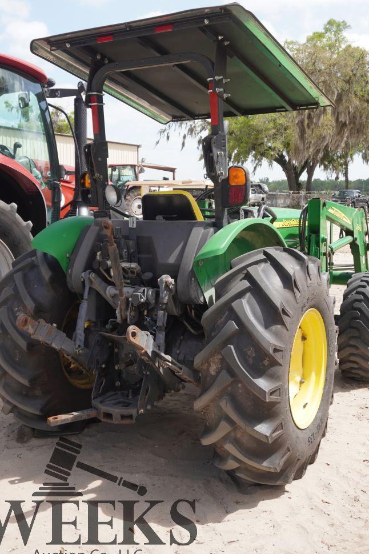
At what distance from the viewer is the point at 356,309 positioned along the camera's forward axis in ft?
15.6

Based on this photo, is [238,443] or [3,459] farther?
[3,459]

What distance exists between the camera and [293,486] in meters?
3.26

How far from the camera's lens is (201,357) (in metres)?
2.85

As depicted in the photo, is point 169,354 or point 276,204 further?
point 276,204

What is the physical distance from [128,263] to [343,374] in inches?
101

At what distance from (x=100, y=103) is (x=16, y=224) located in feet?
5.65

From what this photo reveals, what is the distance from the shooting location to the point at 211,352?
2.82 m

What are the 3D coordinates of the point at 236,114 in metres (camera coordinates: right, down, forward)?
(0.47, -1.49, 5.08)

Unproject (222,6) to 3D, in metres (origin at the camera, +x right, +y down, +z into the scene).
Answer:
(0.20, -1.39, 2.82)

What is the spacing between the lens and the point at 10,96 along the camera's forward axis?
5474mm

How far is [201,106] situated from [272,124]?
25.4 metres

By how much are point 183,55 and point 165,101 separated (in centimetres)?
136

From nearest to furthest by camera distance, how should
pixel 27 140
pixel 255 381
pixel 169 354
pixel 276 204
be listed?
pixel 255 381 → pixel 169 354 → pixel 27 140 → pixel 276 204

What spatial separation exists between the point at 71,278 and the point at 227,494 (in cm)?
150

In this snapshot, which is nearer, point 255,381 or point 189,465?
point 255,381

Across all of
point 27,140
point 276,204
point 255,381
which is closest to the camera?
point 255,381

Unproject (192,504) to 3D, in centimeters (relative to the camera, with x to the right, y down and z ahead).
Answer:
(4, 120, 303)

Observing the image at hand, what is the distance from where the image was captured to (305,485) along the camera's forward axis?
10.7 feet

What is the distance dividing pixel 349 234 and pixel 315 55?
25041mm

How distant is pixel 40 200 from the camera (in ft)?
17.8

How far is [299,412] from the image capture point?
11.1 feet

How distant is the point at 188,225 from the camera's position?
330cm
